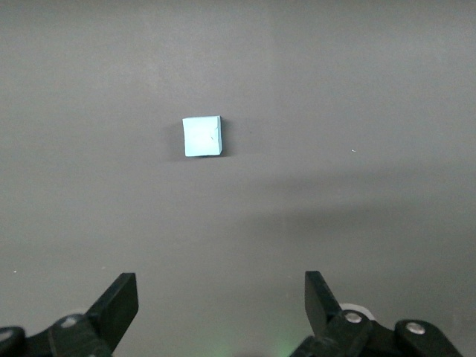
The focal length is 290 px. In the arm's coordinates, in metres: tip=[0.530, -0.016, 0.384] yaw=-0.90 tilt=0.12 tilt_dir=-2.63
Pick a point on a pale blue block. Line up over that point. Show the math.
Pale blue block: at (202, 130)
Where the gripper would land: (238, 171)
Offset right in the image ~ -0.056 m
Offset up in the image ~ 0.080 m
Image right, in the arm's axes = (cos(yaw), sin(yaw)) = (cos(-0.90), sin(-0.90)) = (0.622, -0.783)
Image up, in the arm's axes = (-sin(yaw), cos(yaw)) = (0.783, 0.622)
Move = offset right * image right + offset up * image up = -0.056 * (0.622, -0.783) + 0.080 * (0.783, 0.622) = (0.028, 0.094) m
New position = tip + move = (0.530, -0.016) + (0.028, 0.094) = (0.558, 0.078) m
Length of the move = sqrt(0.028**2 + 0.094**2) = 0.098 m
Already lined up (within 0.02 m)? 0.098 >= 0.02, so no
